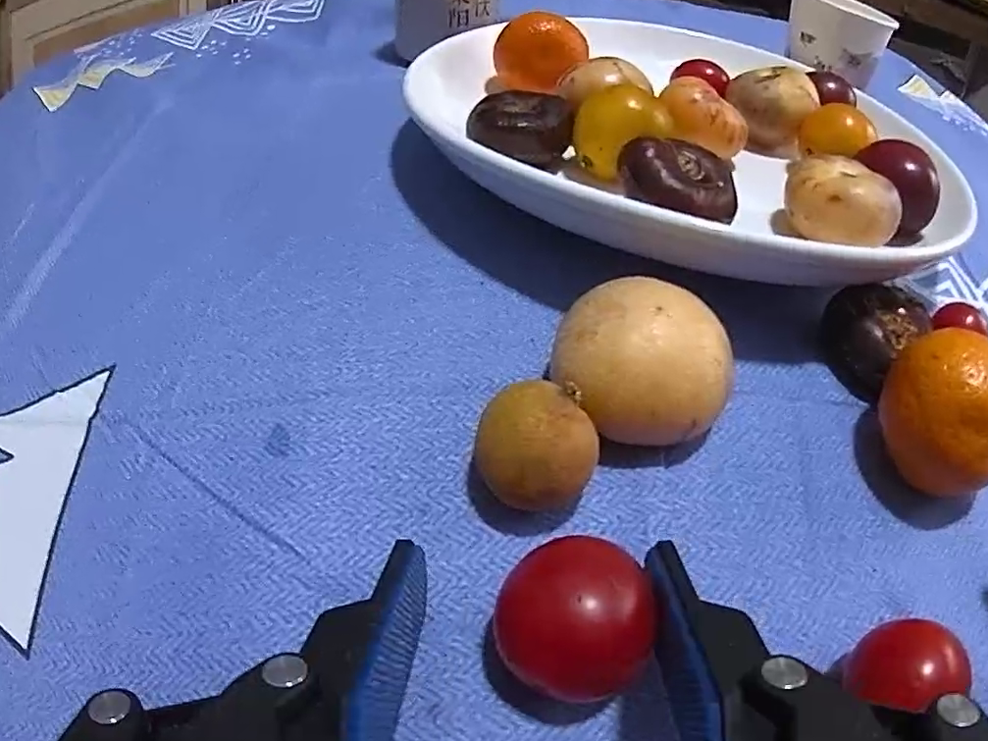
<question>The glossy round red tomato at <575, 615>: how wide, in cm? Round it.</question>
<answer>A grasp on the glossy round red tomato at <575, 615> requires a jaw opening of about 3cm.</answer>
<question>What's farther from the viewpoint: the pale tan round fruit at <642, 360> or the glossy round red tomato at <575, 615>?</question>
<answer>In terms of distance to the camera, between the pale tan round fruit at <642, 360> and the glossy round red tomato at <575, 615> the larger belongs to the pale tan round fruit.</answer>
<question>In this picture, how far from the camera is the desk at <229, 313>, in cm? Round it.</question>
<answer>The estimated depth of the desk at <229, 313> from the camera is 17cm.</answer>
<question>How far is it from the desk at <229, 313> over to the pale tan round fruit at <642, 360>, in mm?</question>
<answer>Between the desk at <229, 313> and the pale tan round fruit at <642, 360>, the distance is 129mm.</answer>
